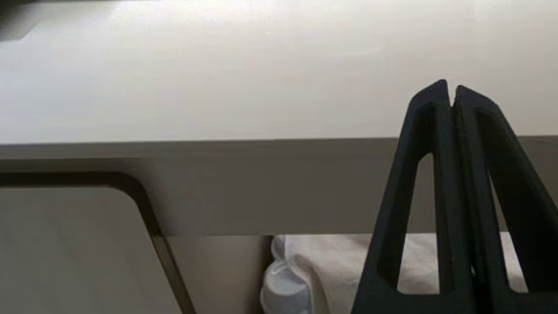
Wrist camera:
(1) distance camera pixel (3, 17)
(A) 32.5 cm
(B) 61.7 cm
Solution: B
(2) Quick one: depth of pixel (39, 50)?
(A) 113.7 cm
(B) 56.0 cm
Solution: B
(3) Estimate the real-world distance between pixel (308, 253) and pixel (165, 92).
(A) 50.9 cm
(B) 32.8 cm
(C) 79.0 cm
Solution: B
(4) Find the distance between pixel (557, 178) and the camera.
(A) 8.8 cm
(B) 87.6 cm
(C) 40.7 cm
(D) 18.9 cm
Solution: C
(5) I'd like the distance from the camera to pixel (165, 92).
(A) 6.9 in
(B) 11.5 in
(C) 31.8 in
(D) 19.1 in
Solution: D
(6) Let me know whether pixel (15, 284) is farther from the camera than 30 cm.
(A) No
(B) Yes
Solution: B
